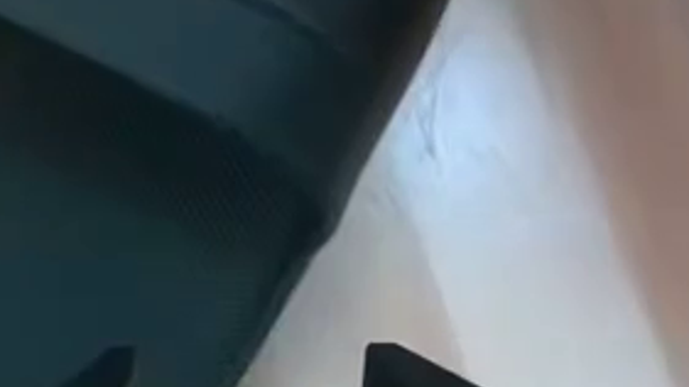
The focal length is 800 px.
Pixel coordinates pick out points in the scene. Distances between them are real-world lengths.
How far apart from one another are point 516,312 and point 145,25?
112 mm

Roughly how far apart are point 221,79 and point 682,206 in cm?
12.2

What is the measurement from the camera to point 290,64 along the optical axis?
145 mm

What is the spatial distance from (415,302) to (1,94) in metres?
0.11

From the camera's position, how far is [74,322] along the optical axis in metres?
0.16

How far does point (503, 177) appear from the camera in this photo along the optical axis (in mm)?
204

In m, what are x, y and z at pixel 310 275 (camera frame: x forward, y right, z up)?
(0.197, -0.009, -0.020)

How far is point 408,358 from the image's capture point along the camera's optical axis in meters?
0.10

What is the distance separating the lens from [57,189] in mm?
157

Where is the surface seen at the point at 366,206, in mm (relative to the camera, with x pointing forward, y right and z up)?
(200, 4, -3)

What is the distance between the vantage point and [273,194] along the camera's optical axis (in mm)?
151

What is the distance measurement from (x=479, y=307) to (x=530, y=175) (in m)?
0.03

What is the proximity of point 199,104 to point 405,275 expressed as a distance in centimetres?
8.1

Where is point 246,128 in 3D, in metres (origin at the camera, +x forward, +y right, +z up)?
(0.140, -0.017, 0.011)

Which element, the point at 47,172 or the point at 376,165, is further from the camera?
the point at 376,165

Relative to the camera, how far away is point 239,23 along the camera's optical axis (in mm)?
143

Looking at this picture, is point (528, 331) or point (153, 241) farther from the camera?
point (528, 331)

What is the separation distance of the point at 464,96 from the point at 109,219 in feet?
0.31

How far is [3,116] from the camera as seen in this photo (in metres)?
0.16

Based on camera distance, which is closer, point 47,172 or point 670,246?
point 47,172

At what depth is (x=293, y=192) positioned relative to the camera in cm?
14.9
